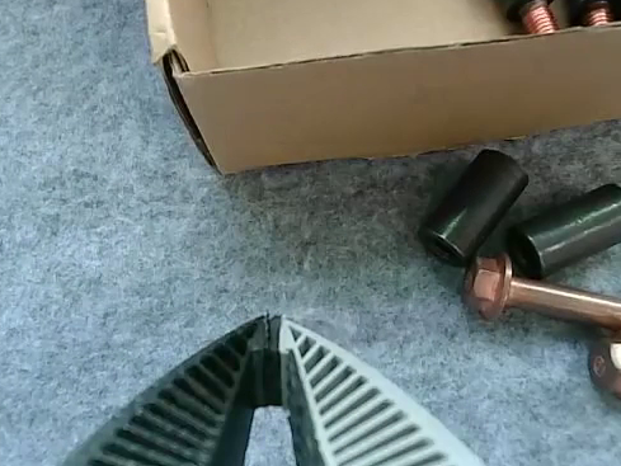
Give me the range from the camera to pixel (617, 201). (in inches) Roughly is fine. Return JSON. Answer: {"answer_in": 7}
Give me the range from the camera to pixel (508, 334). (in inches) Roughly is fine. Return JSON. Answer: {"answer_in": 7}
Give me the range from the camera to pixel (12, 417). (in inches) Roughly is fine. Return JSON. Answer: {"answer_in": 7}
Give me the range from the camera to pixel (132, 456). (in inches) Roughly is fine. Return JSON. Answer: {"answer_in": 3}
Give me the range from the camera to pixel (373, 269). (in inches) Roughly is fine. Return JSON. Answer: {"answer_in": 7}
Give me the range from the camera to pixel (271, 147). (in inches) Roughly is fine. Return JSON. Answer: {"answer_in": 7}
